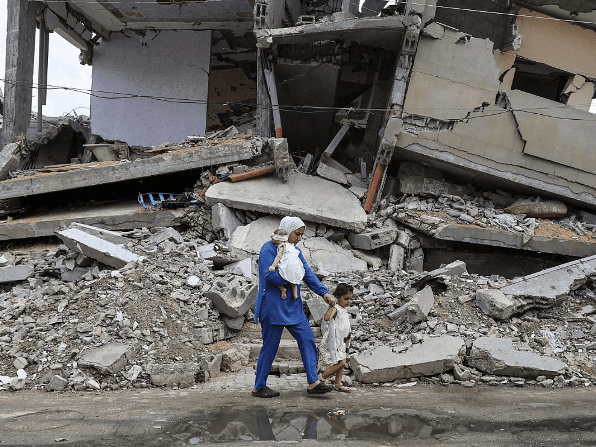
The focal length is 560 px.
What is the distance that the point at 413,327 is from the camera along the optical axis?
5.95 meters

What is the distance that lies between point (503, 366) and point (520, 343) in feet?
2.31

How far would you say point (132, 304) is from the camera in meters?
6.05

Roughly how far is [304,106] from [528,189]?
5.65 metres

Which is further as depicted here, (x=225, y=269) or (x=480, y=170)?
(x=480, y=170)

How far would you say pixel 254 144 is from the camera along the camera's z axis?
33.9ft

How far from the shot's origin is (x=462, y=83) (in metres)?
11.2

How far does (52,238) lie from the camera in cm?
1038

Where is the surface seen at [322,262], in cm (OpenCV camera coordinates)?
(42, 63, 915)

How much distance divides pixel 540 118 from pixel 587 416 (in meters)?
8.64

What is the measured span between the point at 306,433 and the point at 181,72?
12.8m

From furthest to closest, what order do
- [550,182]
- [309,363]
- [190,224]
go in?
1. [550,182]
2. [190,224]
3. [309,363]

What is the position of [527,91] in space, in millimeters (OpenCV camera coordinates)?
(5836, -3365, 13748)

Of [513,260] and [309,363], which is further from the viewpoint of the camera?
[513,260]

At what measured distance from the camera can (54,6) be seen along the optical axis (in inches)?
538

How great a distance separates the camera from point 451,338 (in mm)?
5419

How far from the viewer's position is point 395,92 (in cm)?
1114

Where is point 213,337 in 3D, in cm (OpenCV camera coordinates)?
(-88, 120, 613)

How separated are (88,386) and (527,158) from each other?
947 cm

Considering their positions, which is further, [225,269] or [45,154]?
[45,154]

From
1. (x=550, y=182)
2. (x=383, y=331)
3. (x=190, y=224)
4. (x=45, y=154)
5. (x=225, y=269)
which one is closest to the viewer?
(x=383, y=331)

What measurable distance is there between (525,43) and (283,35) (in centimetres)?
529

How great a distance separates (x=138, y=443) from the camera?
11.4 feet
